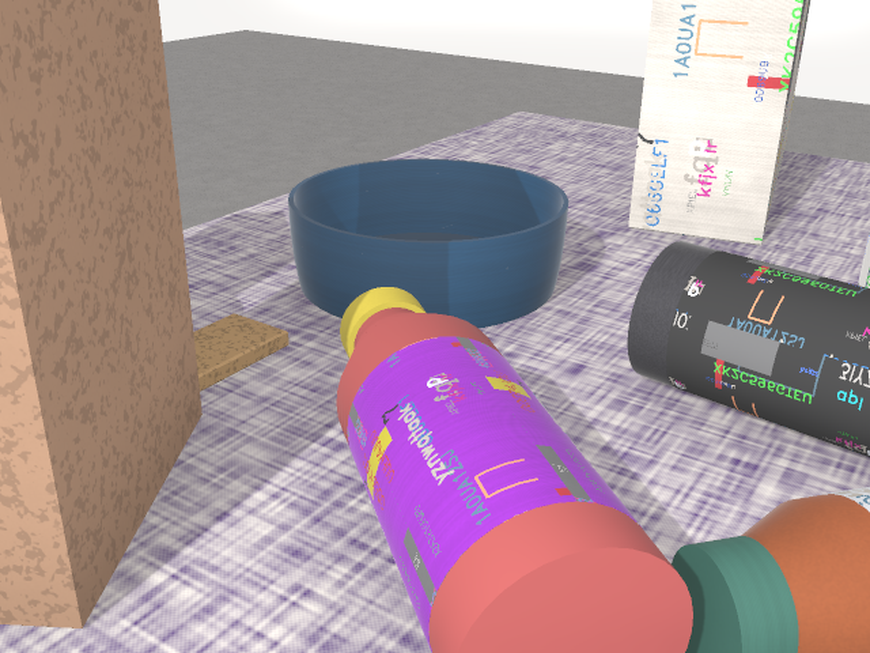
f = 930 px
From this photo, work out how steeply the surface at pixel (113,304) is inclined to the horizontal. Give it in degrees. 90
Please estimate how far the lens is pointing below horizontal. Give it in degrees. 25
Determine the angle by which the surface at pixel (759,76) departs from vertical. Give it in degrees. 0
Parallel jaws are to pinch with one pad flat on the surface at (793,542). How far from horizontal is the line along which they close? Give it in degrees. 66
